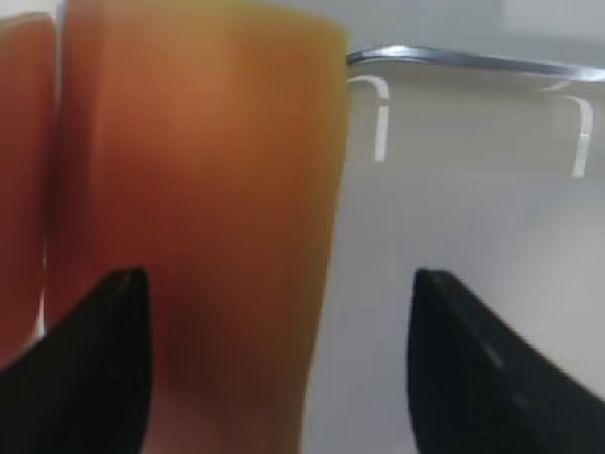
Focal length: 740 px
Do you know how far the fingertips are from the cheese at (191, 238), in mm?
19 mm

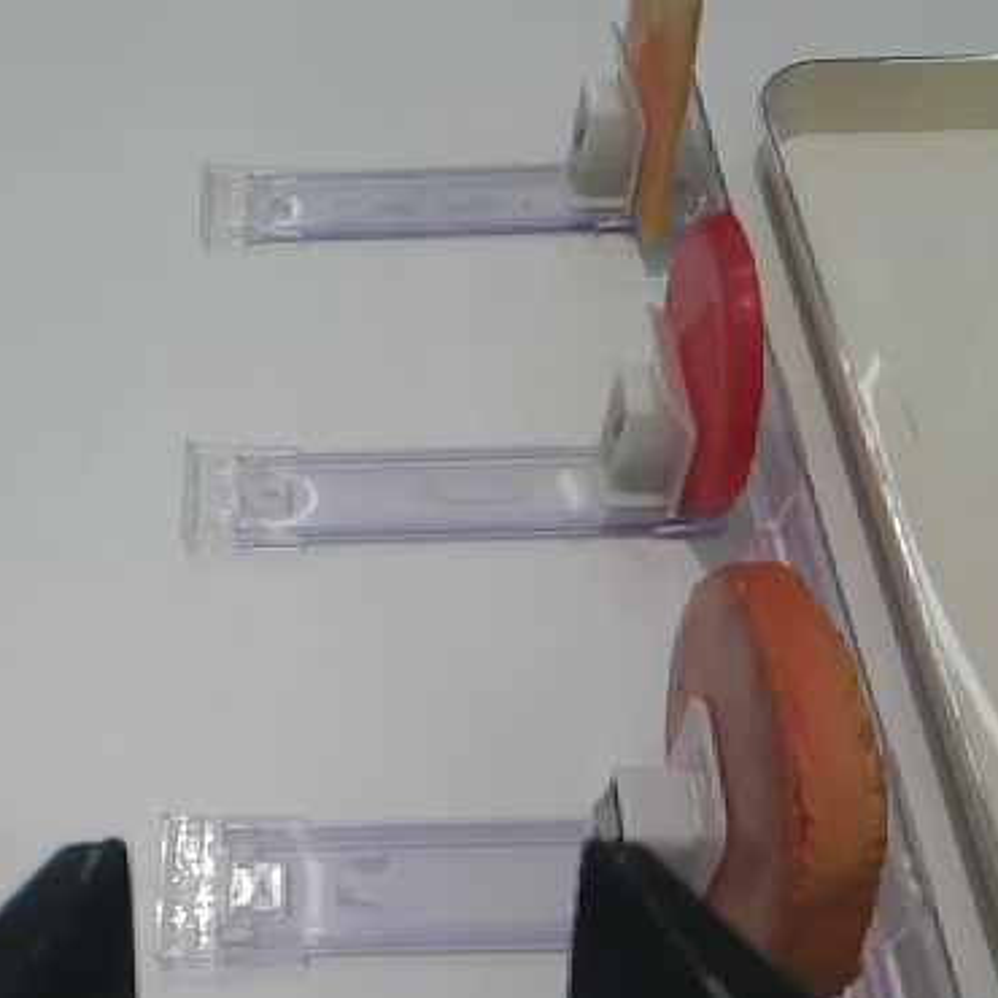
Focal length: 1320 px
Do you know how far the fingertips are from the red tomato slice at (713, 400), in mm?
262 mm

